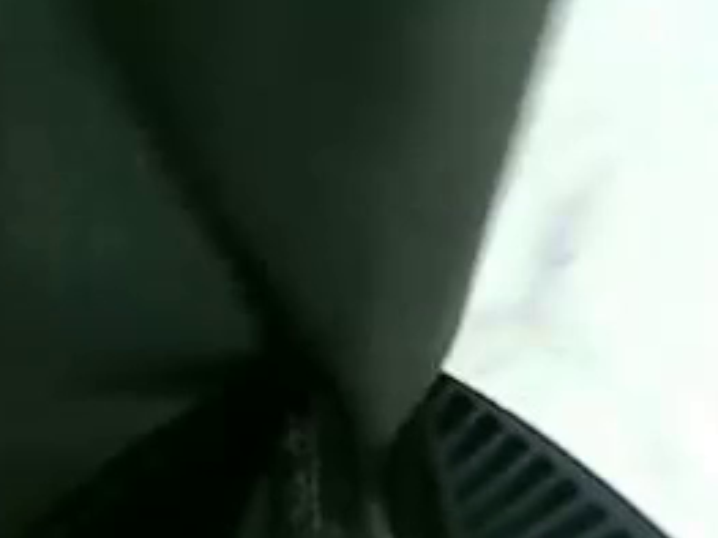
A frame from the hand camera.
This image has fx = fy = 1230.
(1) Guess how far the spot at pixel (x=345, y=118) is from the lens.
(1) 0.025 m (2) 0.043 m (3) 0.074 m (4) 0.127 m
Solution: (4) 0.127 m
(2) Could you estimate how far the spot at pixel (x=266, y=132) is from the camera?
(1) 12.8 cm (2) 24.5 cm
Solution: (1) 12.8 cm
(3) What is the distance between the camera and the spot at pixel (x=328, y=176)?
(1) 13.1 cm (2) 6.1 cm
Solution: (1) 13.1 cm
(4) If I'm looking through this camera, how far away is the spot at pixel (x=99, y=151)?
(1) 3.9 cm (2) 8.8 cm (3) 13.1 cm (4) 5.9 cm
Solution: (3) 13.1 cm
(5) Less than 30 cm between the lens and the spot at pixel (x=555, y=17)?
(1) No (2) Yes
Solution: (2) Yes
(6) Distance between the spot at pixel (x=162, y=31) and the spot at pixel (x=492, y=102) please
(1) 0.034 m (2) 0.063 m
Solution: (1) 0.034 m
